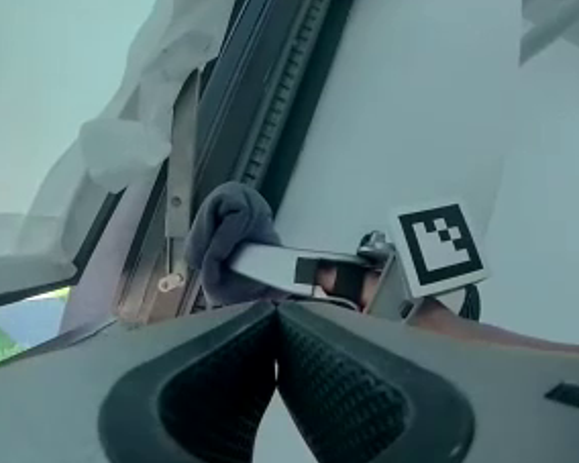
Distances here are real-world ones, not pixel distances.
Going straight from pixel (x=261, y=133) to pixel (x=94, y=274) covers 0.312 meters.
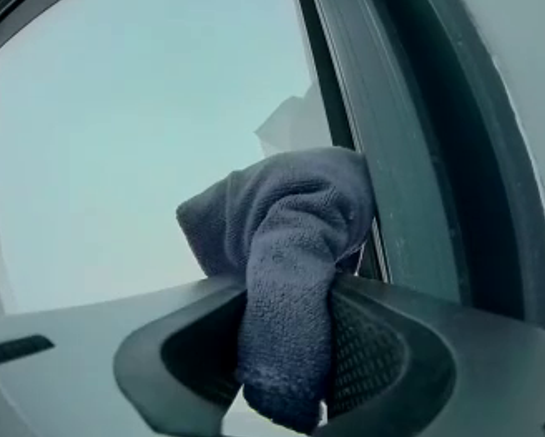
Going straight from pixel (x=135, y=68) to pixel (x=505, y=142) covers 0.416 meters.
